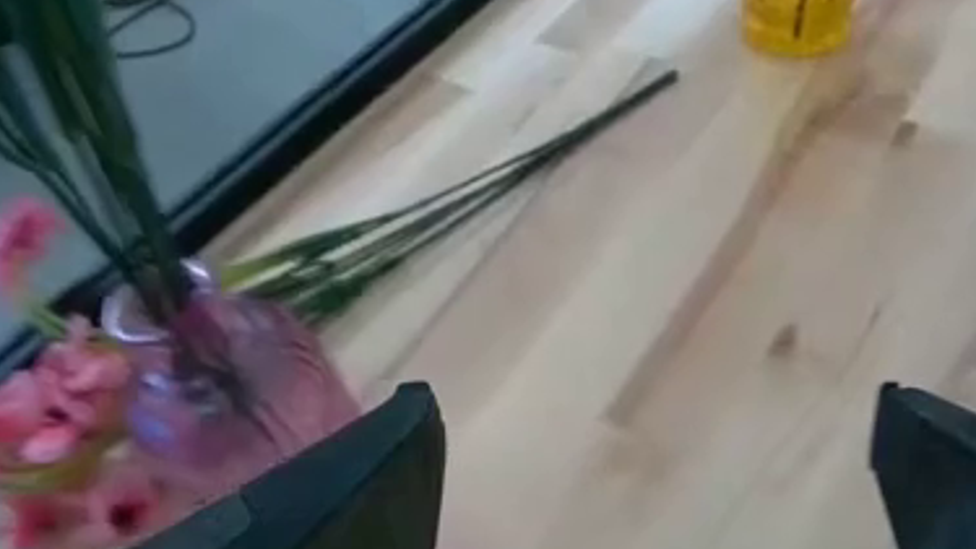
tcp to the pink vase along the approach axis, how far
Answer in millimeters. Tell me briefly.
118 millimetres ahead.
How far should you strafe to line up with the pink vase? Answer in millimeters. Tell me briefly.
109 millimetres to the left or so.
